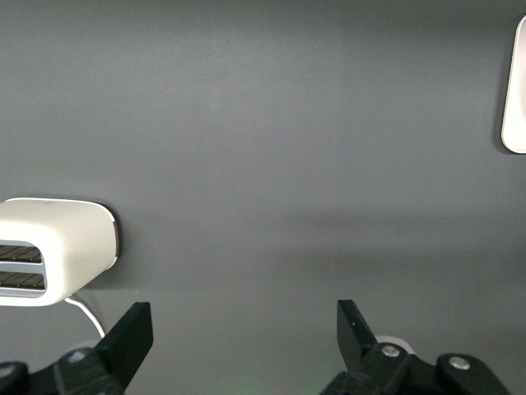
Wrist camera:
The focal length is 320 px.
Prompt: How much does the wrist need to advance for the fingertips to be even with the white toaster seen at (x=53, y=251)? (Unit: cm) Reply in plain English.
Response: The gripper's remaining advance to be level with the white toaster seen at (x=53, y=251) is 29.1 centimetres.

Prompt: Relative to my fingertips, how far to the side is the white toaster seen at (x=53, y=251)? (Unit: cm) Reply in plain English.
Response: Lining my fingers up with the white toaster seen at (x=53, y=251) takes a sideways move of 29.7 centimetres to the left.

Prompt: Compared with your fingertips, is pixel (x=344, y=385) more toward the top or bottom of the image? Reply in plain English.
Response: Pixel (x=344, y=385) is nearer the bottom of the image than the fingertips.

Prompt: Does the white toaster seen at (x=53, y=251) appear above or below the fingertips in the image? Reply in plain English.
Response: The white toaster seen at (x=53, y=251) appears above the fingertips in the image.

